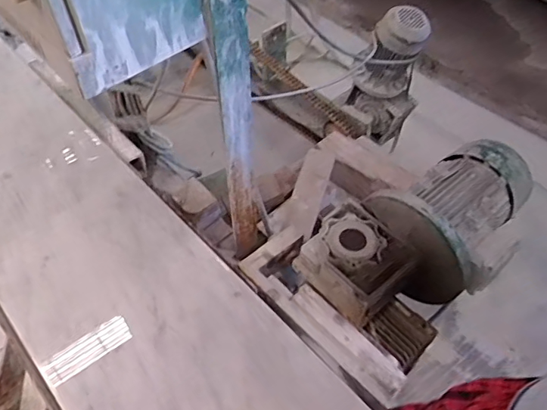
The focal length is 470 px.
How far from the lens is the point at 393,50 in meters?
1.592

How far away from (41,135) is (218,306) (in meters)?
0.541

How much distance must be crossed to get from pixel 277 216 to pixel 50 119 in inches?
20.59

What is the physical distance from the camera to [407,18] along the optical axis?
152.0 centimetres

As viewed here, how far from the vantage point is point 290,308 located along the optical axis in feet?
2.482

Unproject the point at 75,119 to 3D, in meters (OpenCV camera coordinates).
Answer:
(-0.418, -0.181, 0.971)

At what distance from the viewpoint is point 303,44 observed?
2698mm

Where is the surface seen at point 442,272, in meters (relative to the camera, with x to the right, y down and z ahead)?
(0.238, 0.096, 0.687)

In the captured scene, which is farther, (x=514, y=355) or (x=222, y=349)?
(x=514, y=355)

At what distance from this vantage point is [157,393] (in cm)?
62.5

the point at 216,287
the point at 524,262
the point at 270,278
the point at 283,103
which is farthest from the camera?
the point at 283,103

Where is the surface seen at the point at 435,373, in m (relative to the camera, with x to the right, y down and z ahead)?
(0.474, 0.495, 1.425)

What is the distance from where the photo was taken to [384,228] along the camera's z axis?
725mm

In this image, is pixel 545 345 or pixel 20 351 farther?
pixel 545 345

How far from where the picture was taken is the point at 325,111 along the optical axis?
166.4 centimetres

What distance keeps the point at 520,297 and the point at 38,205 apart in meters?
1.442

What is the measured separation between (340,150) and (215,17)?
74.3cm

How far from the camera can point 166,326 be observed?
68.7cm

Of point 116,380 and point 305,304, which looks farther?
point 305,304

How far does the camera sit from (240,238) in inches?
32.87

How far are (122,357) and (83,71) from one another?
41.4 centimetres

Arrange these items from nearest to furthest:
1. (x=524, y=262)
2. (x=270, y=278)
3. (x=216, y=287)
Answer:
(x=216, y=287), (x=270, y=278), (x=524, y=262)

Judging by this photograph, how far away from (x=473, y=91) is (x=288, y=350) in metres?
2.448
